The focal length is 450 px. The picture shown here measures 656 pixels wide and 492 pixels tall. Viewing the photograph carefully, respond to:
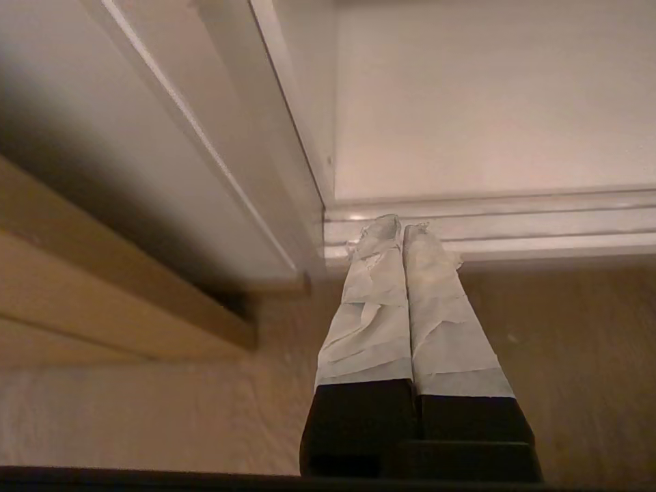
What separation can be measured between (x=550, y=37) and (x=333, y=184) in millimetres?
489

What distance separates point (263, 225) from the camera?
0.55m

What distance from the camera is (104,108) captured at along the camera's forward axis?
13.46 inches

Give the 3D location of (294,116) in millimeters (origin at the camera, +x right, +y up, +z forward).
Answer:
(-38, 153, 533)

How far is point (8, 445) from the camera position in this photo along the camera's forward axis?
29.34 inches

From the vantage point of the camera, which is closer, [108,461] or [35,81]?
[35,81]

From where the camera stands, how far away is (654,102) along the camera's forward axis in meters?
0.71

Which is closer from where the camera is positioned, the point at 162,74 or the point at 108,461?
the point at 162,74

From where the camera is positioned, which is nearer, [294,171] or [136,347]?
[294,171]

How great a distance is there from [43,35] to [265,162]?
0.631ft

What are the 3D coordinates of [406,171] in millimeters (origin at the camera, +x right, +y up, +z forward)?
(130, 123, 729)

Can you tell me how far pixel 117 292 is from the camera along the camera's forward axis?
38.7 cm

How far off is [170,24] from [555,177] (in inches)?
24.08

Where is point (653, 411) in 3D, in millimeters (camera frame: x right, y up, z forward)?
(471, -240, 606)

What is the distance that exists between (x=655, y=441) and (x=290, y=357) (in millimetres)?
548

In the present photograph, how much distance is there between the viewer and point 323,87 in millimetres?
671

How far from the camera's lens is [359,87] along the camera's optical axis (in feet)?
2.65

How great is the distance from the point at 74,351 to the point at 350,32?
725mm

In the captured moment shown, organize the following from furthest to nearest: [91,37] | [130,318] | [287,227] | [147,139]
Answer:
1. [287,227]
2. [130,318]
3. [147,139]
4. [91,37]

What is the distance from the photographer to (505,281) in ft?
2.33

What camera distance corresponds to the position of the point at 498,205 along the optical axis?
688 mm

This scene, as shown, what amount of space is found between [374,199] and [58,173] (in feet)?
1.44

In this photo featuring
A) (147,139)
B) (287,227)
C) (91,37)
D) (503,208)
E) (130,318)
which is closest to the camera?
(91,37)
